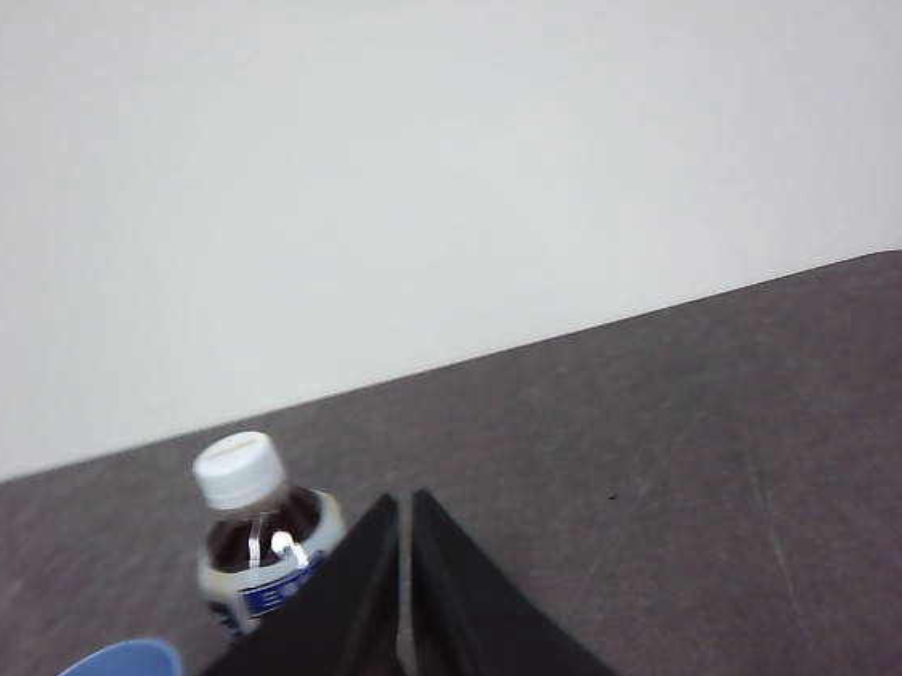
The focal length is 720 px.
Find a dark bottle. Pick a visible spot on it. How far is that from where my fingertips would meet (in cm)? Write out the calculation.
Where the fingertips would meet: pixel (407, 516), depth ~ 12.3 cm
Dark bottle: pixel (257, 540), depth ~ 26.8 cm
Forward = object depth - fingertip depth = 26.8 - 12.3 = 14.5 cm
Right of the fingertips ~ -5.4 cm
Down from the fingertips ~ 4.3 cm
Distance = sqrt(forward**2 + right**2 + down**2) = sqrt(14.5**2 + (-5.4)**2 + 4.3**2) = 16.1 cm
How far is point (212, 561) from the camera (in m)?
0.271
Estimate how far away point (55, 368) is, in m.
0.781
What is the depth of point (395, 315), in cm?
75.6
